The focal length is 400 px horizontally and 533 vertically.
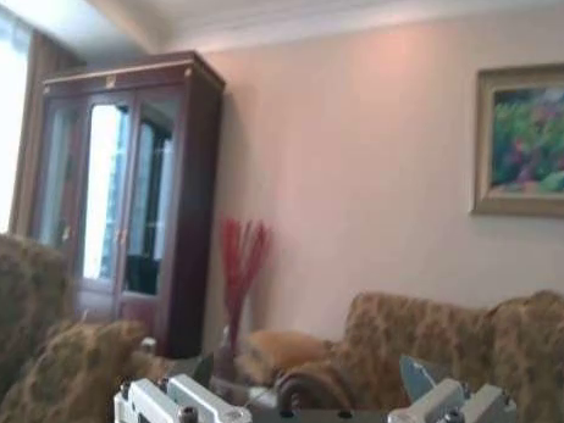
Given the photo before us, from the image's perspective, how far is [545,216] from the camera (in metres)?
2.15

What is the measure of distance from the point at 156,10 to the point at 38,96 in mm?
1230

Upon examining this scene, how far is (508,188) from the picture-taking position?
2.24 m

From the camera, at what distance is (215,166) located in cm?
305.0

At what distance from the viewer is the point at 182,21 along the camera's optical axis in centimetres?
339.9

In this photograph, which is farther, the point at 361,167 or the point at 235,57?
the point at 235,57

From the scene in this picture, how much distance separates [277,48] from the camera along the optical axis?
3.04 m

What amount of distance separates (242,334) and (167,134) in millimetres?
1200

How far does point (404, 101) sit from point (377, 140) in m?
0.25

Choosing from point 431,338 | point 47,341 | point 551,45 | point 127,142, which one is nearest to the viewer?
point 47,341

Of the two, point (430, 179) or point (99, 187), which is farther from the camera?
point (99, 187)

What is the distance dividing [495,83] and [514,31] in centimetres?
27.1

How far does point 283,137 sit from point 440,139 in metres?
1.06

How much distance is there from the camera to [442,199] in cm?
237.3

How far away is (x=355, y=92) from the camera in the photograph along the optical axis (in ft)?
8.89

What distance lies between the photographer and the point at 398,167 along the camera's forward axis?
8.242 feet

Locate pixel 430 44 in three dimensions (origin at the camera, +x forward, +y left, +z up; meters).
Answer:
(2.551, -0.952, 0.803)

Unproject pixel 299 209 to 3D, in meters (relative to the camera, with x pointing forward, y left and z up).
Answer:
(2.748, -0.124, 0.012)

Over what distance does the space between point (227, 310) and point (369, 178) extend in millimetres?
1137

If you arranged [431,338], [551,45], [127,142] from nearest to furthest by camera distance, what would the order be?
[431,338]
[551,45]
[127,142]

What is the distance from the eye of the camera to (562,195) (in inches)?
83.72

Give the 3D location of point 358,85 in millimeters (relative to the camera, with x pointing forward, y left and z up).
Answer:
(2709, -519, 639)
